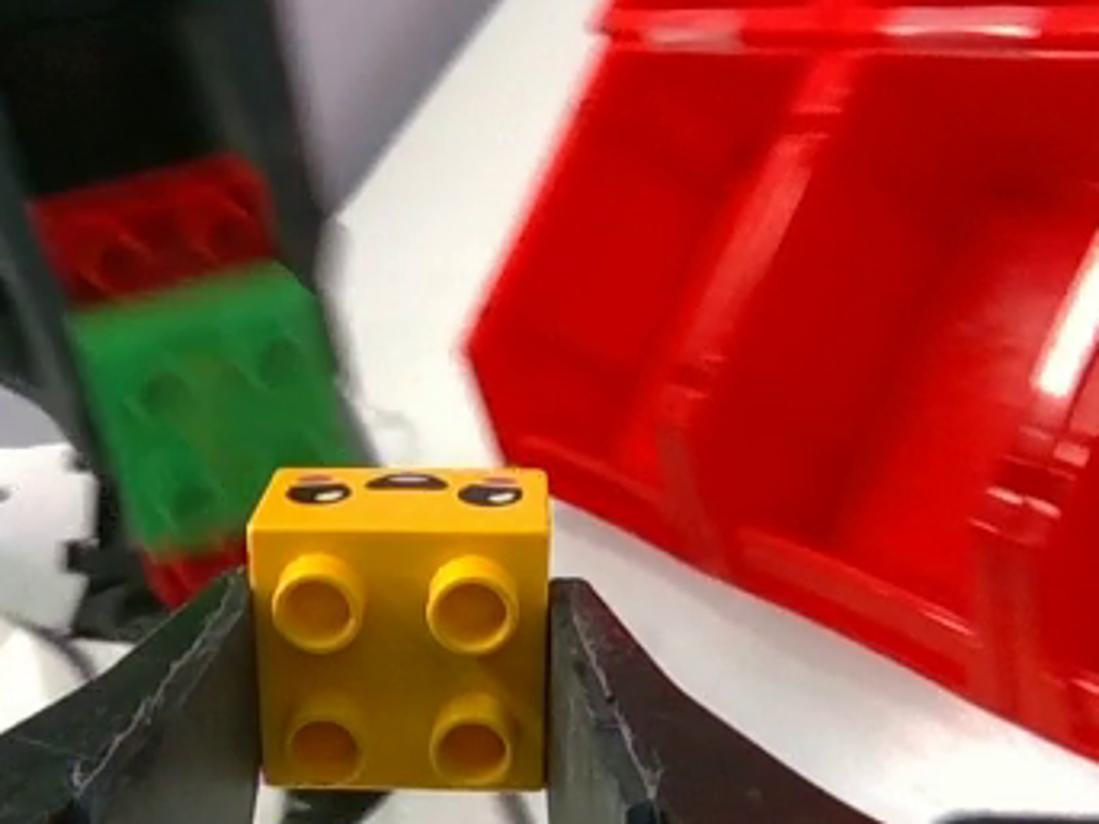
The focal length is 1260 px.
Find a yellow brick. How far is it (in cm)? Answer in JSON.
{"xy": [402, 578], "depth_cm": 13.1}
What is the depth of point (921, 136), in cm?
40.9
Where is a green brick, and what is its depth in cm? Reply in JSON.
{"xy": [209, 376], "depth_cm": 17.0}
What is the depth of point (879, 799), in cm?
38.8
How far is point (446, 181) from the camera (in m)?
0.700
